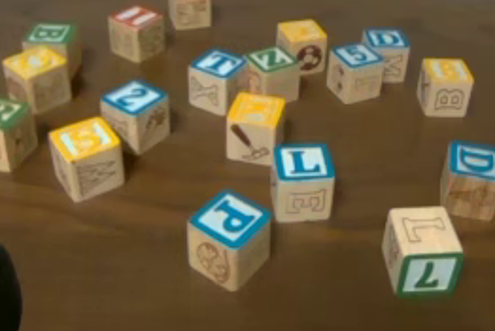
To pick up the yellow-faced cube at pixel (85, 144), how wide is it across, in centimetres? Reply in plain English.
Close to 3.7 cm.
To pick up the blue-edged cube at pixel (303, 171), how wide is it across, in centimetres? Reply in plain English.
Close to 3.3 cm.
